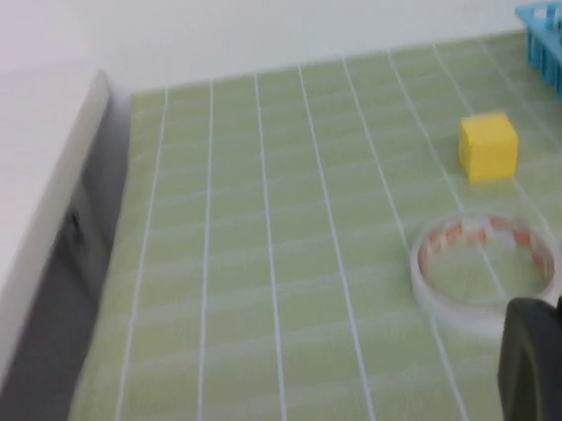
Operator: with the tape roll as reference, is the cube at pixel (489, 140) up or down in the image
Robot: up
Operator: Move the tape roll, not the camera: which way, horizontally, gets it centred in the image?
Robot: left
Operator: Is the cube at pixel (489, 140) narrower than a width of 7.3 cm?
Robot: Yes
